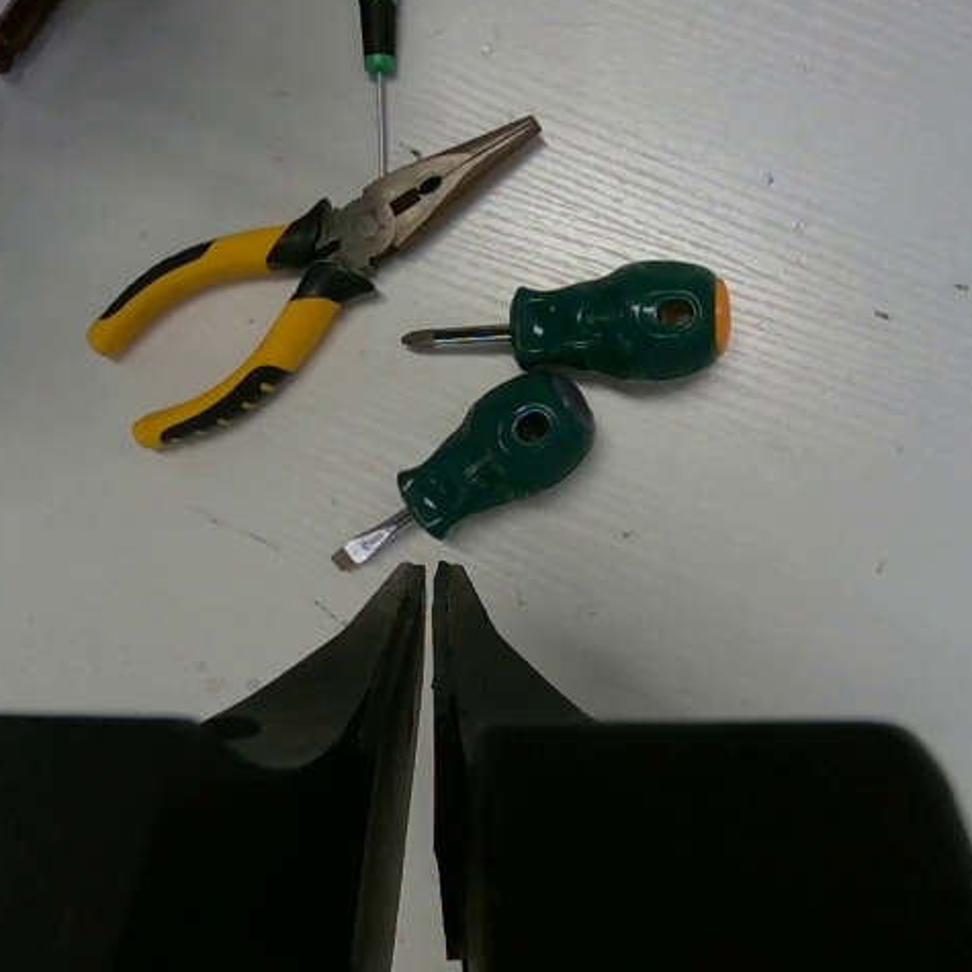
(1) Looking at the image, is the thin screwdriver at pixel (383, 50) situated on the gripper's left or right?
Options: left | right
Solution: left
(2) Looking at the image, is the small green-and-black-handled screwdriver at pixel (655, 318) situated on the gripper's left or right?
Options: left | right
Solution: right
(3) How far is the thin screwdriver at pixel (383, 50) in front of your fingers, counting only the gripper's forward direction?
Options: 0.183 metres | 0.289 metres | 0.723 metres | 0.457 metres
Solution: 0.183 metres
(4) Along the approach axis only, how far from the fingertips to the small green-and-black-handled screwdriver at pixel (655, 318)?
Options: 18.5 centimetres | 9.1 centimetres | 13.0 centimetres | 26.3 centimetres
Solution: 9.1 centimetres
